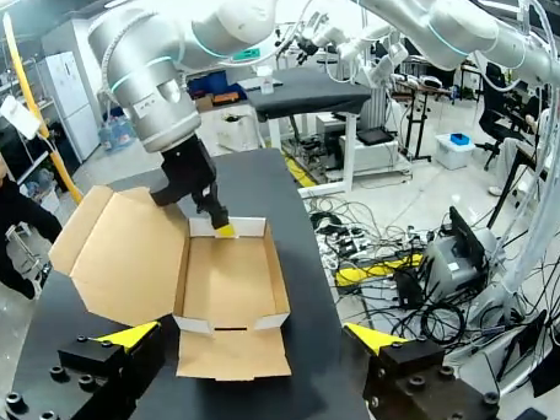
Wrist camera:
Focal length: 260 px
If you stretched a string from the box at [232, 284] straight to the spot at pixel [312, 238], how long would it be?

approx. 19.3 cm

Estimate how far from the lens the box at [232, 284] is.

approx. 38.2 cm

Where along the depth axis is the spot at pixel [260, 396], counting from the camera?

approx. 28.1 cm

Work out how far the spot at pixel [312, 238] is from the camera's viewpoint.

approx. 50.6 cm

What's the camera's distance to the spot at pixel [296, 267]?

approx. 45.4 cm

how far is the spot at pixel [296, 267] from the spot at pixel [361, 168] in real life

approx. 163.1 cm

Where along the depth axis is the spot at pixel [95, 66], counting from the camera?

approx. 338.6 cm

